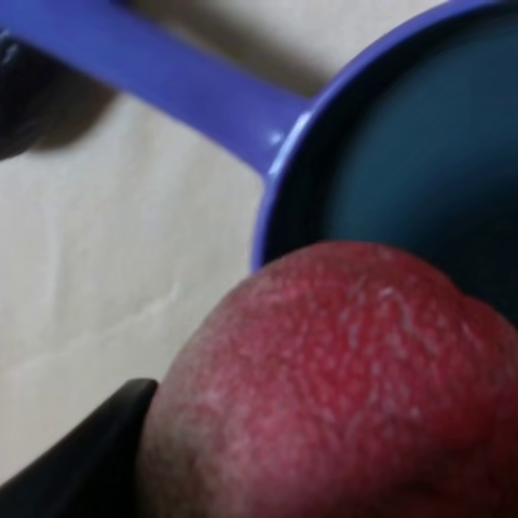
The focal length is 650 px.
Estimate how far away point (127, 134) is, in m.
0.22
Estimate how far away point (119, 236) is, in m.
0.23
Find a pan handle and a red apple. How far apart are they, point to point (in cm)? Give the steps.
Pan handle: pixel (96, 37), depth ≈ 16.0 cm
Red apple: pixel (345, 387), depth ≈ 8.0 cm
Difference in the image plane ≈ 8.9 cm
Depth difference = 16.0 - 8.0 = 8.0 cm
Distance = sqrt(difference in the image plane^2 + depth difference^2) = sqrt(8.9^2 + 8.0^2) = 12.0 cm
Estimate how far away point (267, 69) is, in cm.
20.4
